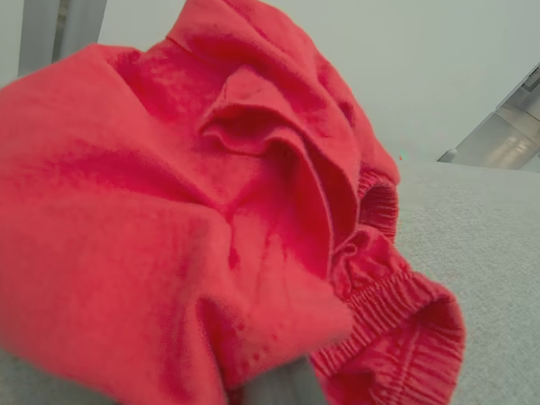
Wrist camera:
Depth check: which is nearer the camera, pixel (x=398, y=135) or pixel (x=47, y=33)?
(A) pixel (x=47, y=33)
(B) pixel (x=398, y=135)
(A)

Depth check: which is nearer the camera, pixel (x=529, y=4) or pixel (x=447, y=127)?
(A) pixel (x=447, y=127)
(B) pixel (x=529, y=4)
(B)

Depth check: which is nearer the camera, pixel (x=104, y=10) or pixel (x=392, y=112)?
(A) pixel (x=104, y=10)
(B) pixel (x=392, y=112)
(A)

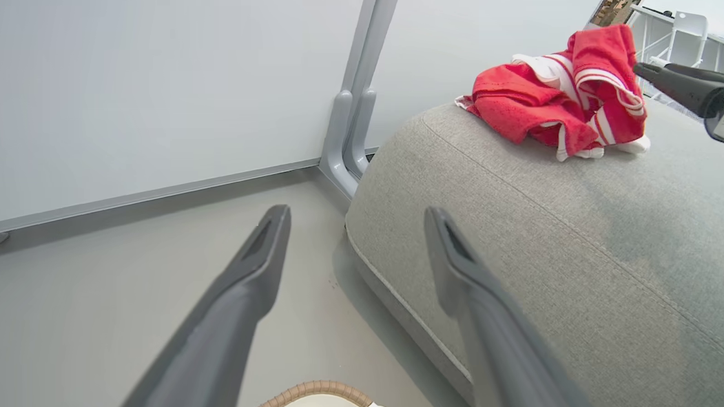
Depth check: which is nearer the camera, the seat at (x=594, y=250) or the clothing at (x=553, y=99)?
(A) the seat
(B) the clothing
(A)

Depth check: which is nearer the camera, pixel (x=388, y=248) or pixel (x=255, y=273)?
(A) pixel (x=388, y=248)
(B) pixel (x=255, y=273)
(B)

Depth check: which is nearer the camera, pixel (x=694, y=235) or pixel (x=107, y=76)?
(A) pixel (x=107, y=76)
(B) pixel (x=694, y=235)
(B)

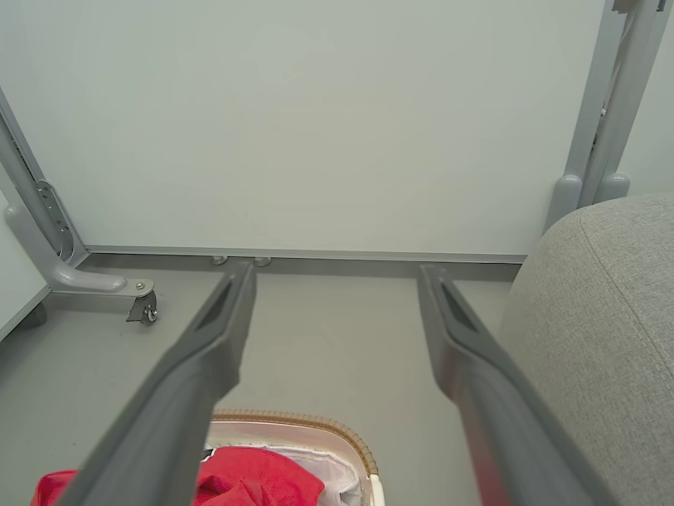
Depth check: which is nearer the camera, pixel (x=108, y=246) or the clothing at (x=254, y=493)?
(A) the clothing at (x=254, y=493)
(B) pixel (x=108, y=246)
(A)

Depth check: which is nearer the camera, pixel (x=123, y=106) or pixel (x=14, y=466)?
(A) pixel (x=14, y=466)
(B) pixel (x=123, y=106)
(A)

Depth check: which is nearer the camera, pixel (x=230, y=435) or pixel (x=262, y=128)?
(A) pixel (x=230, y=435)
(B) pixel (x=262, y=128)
(A)

